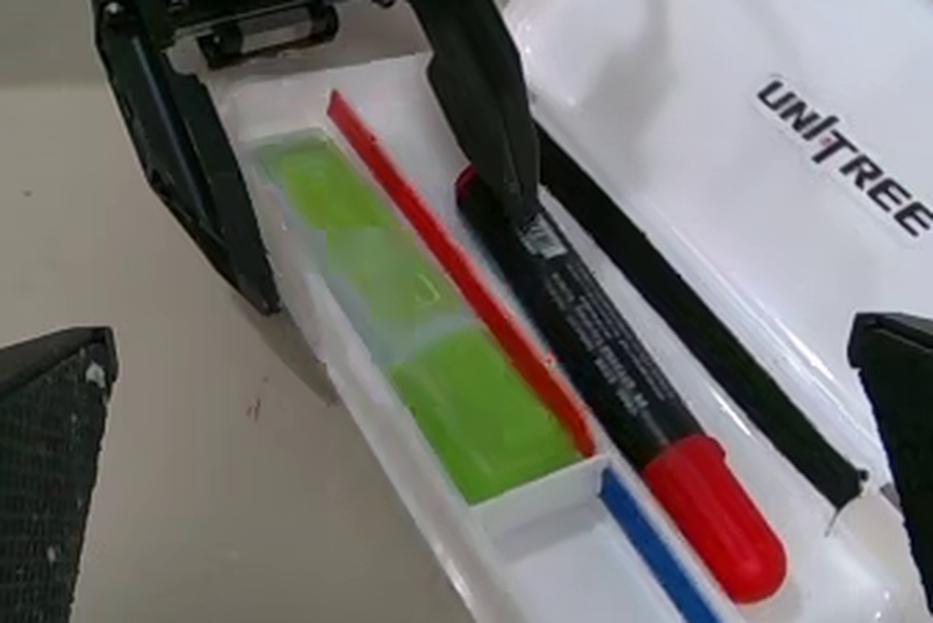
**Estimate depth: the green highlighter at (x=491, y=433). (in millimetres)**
about 231 millimetres

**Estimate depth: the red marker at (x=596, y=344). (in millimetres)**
about 253 millimetres

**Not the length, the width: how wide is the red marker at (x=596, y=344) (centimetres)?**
about 1.9 centimetres

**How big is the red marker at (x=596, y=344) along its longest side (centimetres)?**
about 12.5 centimetres

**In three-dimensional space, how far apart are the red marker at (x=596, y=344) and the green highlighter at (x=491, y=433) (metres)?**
about 0.038 metres

